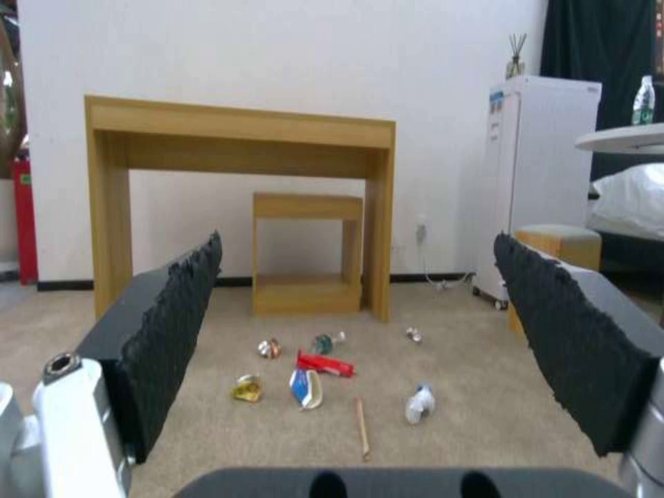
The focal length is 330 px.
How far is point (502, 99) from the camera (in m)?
1.905
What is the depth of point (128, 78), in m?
1.886
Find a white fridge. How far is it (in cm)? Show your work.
Position in the image: (536, 180)
Edges: (488, 184), (585, 195)
Apparent size = sqrt((585 - 488)^2 + (195 - 184)^2) = 98 px
True size: about 54.6 cm
Distance = focal length * true size / apparent size = 330 * 54.6 / 98 = 183.9 cm
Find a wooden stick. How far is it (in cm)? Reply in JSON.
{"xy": [362, 427], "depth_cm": 94.3}
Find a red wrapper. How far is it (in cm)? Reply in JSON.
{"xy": [324, 363], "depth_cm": 122.0}
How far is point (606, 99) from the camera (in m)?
2.561
